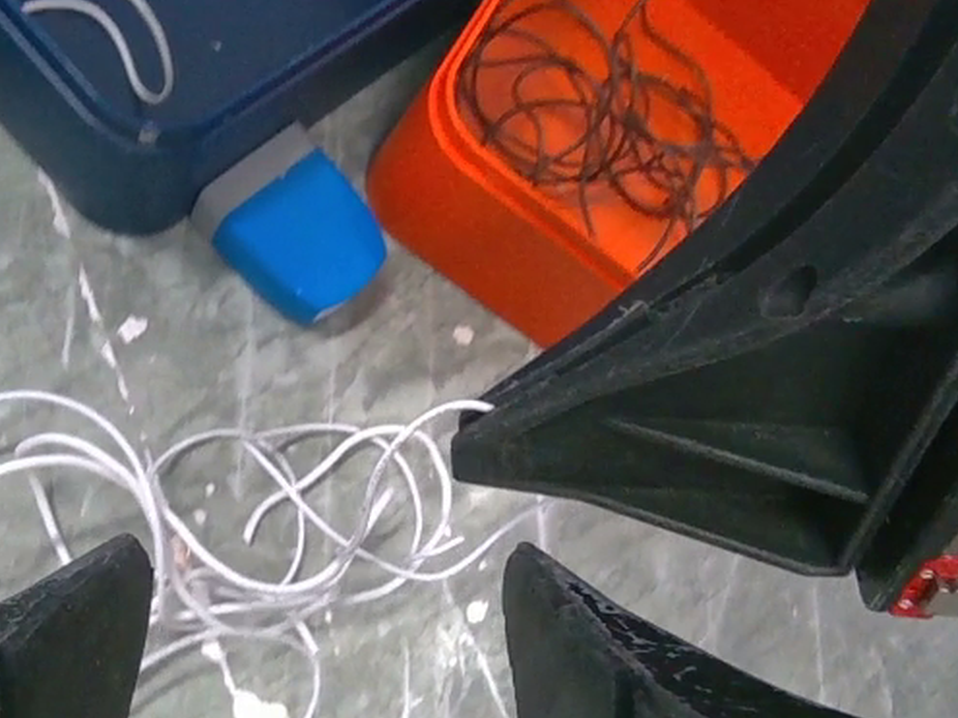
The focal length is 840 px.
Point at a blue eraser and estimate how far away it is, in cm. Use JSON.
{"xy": [283, 213], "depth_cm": 25.2}
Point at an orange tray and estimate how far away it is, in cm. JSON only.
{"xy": [506, 237], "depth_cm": 25.8}
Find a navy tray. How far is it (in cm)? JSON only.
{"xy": [242, 49], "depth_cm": 27.8}
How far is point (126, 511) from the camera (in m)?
0.243
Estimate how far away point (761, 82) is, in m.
0.366
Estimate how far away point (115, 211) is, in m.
0.241
